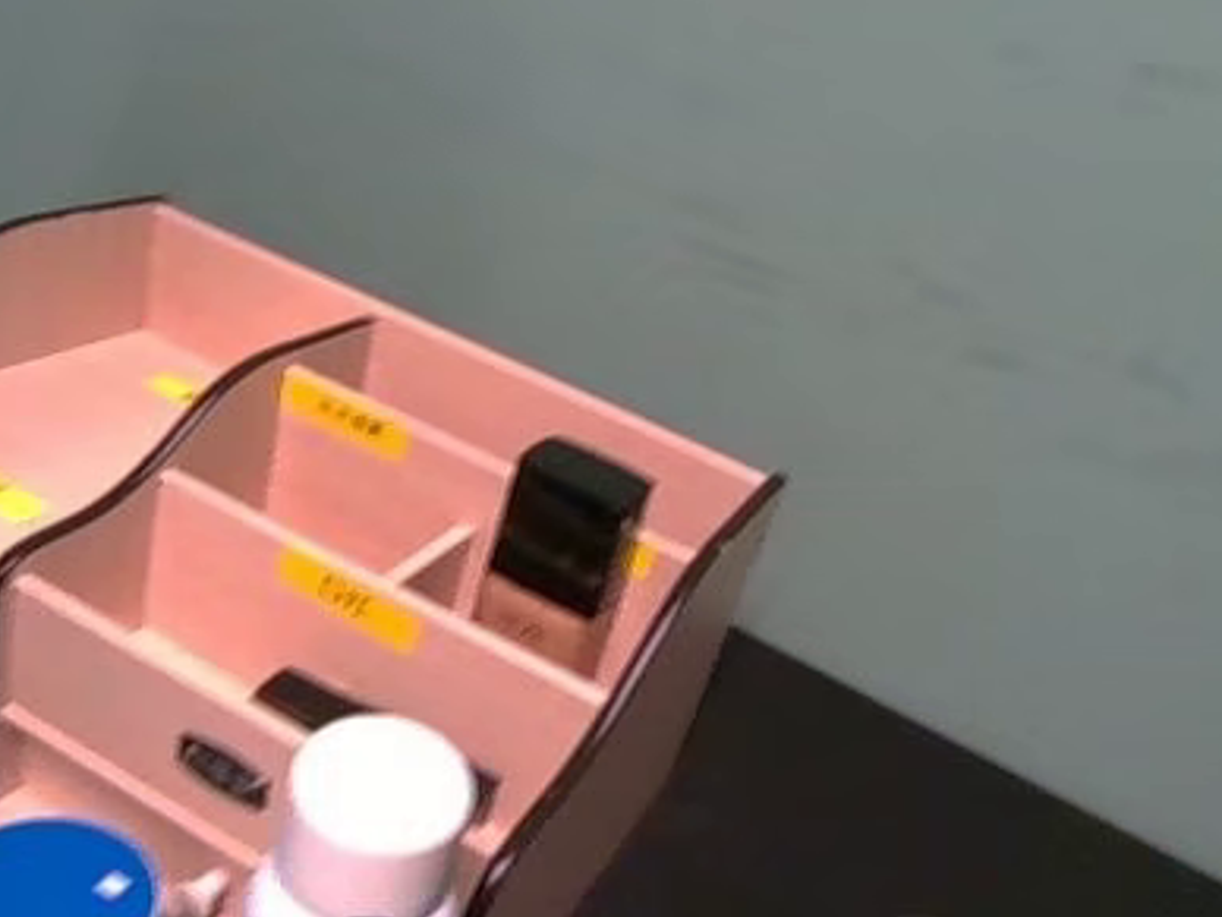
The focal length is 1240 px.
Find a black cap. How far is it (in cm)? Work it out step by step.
Position in the image: (577, 502)
Edges: (537, 594), (595, 454)
Apparent size = √((595 − 537)² + (594 − 454)²) = 152 px
True size ≈ 4.5 cm
Distance = focal length × true size / apparent size = 1240 × 4.5 / 152 = 36.7 cm
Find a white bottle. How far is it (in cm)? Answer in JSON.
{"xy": [382, 789], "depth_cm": 23.3}
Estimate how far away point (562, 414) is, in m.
0.44
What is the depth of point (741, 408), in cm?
58.1
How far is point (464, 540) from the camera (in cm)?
41.0
